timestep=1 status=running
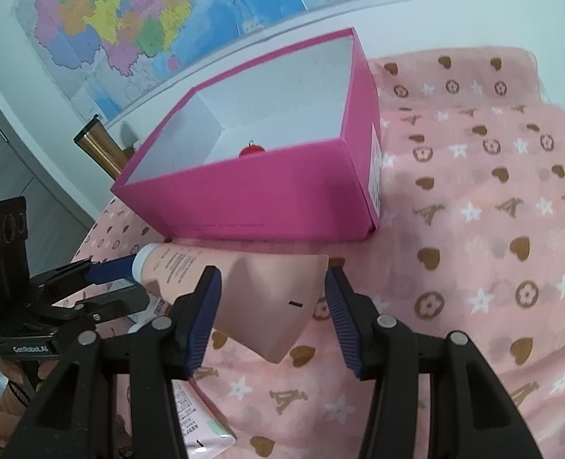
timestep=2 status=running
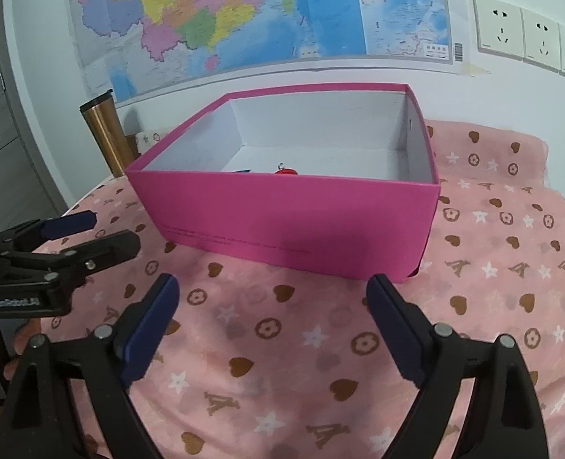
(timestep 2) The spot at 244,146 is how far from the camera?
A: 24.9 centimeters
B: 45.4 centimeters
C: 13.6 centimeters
B
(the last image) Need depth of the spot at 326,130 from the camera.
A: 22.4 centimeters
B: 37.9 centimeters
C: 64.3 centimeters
B
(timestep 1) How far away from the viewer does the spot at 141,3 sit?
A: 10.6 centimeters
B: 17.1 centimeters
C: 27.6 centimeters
C
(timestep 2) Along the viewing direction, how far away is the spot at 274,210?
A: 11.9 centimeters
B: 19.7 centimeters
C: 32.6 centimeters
B
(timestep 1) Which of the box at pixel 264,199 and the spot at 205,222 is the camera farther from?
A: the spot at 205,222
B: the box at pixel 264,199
A
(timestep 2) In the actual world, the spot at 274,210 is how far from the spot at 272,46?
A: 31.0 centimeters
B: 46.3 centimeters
A
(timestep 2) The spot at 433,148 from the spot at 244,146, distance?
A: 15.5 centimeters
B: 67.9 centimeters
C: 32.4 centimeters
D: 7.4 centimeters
C
